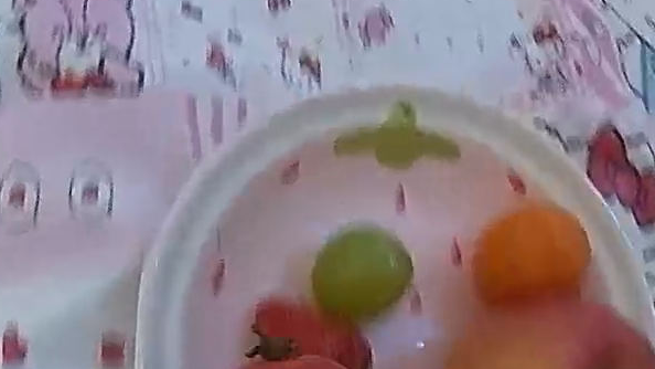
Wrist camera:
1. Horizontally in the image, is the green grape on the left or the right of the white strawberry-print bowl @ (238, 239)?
right
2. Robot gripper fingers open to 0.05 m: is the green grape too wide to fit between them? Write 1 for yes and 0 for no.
0
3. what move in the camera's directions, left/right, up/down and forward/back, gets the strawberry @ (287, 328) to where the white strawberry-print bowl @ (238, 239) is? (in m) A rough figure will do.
left 0.02 m, up 0.03 m, forward 0.01 m
